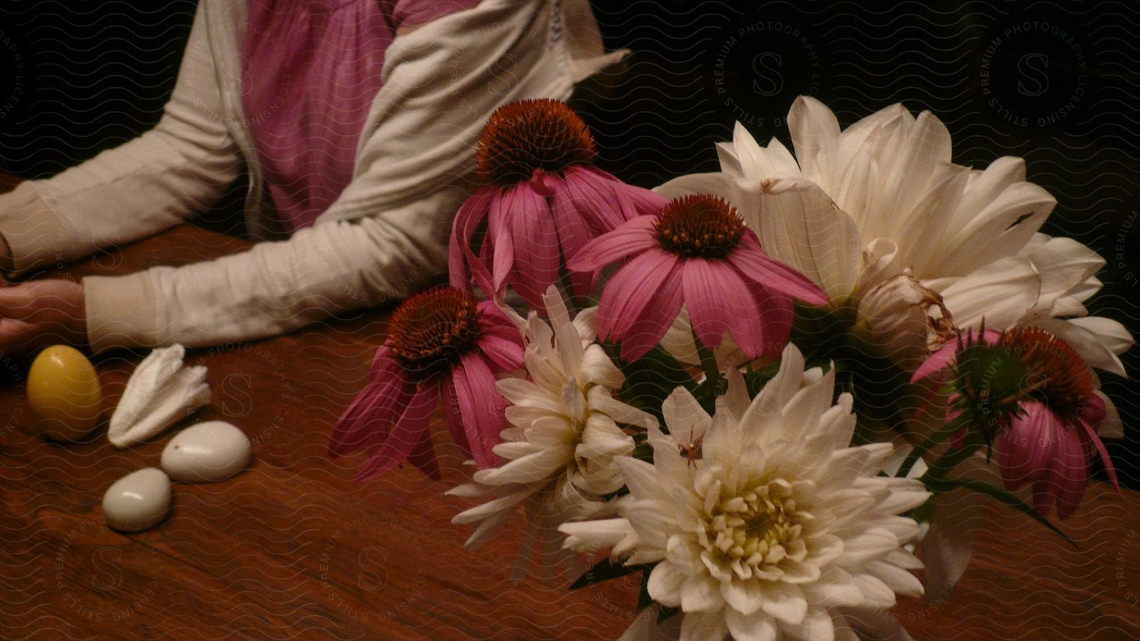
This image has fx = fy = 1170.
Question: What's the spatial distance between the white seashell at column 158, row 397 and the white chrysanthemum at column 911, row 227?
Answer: ~39.5 cm

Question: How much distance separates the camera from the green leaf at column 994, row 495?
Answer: ~43.6 cm

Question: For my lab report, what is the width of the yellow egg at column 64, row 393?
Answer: ~3.8 cm

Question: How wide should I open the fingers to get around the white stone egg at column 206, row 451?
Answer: ~3.1 cm

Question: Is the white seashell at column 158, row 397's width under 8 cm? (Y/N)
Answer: Y

